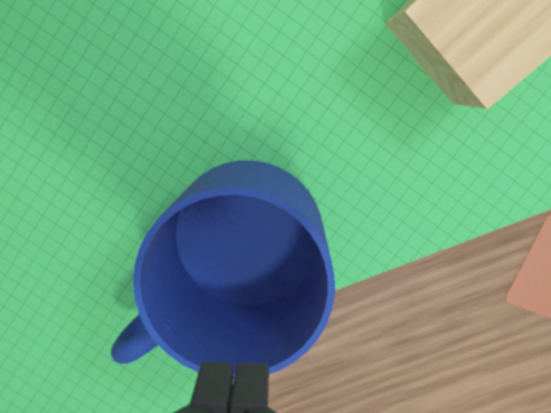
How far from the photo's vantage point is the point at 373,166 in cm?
31.9

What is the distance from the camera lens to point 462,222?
324mm

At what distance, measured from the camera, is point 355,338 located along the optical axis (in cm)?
33.9

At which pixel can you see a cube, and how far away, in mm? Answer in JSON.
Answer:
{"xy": [488, 21], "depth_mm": 250}

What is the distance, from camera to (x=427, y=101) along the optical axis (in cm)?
31.1

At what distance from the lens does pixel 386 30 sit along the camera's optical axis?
30.4 centimetres

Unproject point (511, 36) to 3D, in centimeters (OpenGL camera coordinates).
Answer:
(9.9, 7.1, -25.1)

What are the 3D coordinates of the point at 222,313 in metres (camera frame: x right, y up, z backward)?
(-0.028, -0.057, -0.315)

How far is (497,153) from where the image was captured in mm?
316

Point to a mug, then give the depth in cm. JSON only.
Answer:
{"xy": [233, 272], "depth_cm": 32.9}

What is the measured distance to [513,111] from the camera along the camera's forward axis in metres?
0.311

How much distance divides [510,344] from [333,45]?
194 mm

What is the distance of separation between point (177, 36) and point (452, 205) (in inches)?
6.76

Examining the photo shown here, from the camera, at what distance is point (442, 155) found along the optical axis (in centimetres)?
31.7
